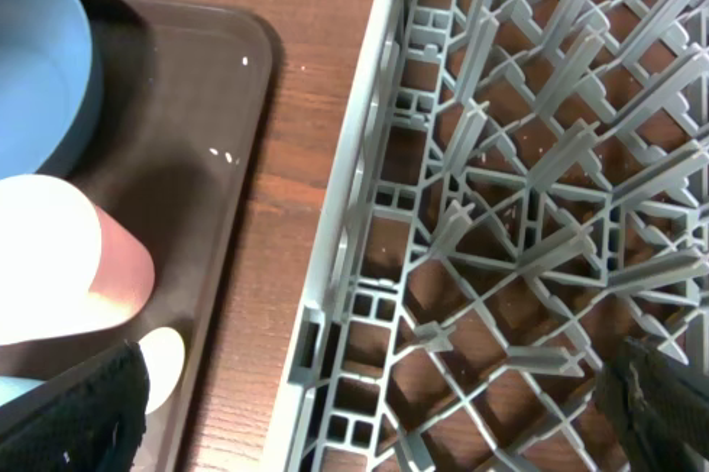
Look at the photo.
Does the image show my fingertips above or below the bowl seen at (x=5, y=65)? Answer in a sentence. In the image, the fingertips are below the bowl seen at (x=5, y=65).
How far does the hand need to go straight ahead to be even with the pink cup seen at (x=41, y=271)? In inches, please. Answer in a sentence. The forward offset of the pink cup seen at (x=41, y=271) from the gripper's fingertips along the approach axis is 4.0 in.
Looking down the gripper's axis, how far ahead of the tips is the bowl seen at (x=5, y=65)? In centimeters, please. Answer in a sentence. Projected onto the approach axis, the distance from the fingertips to the bowl seen at (x=5, y=65) comes to 26.9 cm.
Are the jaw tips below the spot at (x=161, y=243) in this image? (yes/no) Yes.
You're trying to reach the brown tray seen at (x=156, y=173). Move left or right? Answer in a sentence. Relative to my fingers, the brown tray seen at (x=156, y=173) is on my left.
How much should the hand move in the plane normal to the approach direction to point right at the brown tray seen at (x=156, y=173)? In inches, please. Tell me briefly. Shift 5.6 in left and 1.4 in down.
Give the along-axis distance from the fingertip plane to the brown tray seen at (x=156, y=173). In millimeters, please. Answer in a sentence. In the pointing direction, the distance still to close between the jaws and the brown tray seen at (x=156, y=173) is 219 mm.
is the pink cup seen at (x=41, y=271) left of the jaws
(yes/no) Yes
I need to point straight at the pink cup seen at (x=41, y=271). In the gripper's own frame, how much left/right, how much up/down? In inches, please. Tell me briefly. It's 5.7 in left and 1.5 in down.
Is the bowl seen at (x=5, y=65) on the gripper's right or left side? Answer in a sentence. To center on the bowl seen at (x=5, y=65), the arm must translate left.
